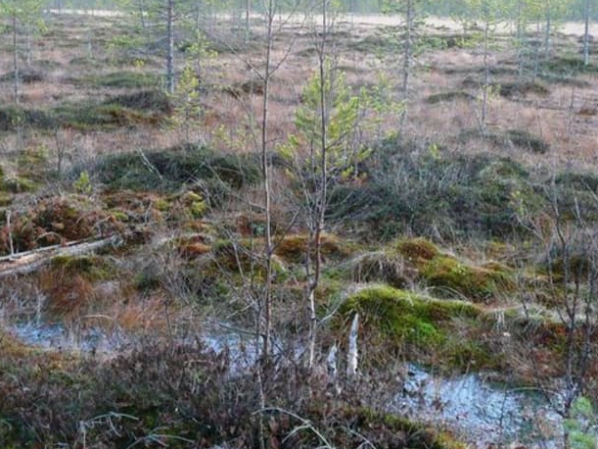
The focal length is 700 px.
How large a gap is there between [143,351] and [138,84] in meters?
20.0

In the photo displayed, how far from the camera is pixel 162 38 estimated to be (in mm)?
23251

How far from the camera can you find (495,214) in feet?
32.5

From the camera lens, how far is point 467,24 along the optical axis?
74.2ft

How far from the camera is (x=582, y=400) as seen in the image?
3419 millimetres

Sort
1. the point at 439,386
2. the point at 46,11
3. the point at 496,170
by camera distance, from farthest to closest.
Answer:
the point at 46,11, the point at 496,170, the point at 439,386

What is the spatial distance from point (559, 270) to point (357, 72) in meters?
18.7

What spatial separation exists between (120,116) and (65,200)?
342 inches

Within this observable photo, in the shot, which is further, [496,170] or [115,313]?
[496,170]

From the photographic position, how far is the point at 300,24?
4212mm

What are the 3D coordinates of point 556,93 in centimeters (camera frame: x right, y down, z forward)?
(859, -434, 2348)

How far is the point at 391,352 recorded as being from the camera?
6.30 m

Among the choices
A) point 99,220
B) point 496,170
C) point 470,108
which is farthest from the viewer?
point 470,108

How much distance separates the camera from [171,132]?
47.5 ft

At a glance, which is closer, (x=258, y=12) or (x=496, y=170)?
(x=258, y=12)

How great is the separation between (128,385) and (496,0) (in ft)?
78.0

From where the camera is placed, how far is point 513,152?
13157mm

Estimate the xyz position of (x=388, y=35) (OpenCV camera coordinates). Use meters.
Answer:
(2.56, -5.37, 20.28)

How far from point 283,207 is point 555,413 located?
5.17 metres

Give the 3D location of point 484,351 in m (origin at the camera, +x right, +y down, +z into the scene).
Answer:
(1.70, 1.16, 6.33)

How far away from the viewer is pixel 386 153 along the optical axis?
12.2 m

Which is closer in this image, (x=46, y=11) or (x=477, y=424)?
(x=477, y=424)

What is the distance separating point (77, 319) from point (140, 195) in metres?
4.10
